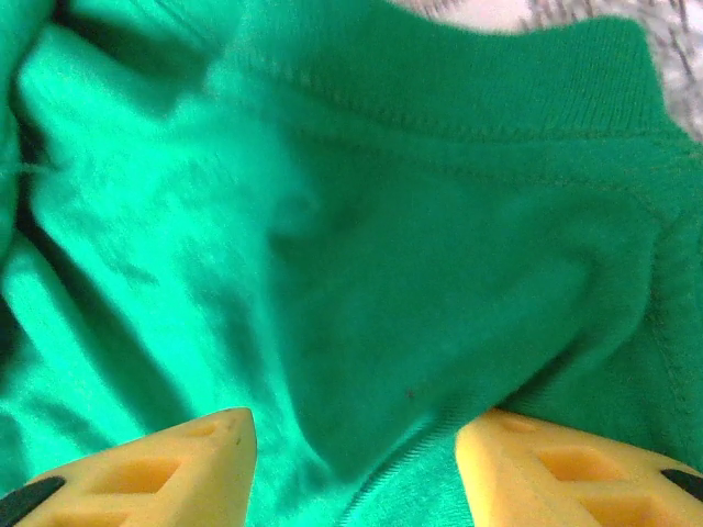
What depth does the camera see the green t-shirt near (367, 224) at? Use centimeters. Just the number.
9.5
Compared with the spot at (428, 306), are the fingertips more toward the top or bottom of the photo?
bottom
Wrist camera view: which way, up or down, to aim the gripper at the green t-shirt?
up
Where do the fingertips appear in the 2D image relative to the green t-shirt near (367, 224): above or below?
below
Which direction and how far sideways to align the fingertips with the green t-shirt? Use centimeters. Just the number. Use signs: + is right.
0.2
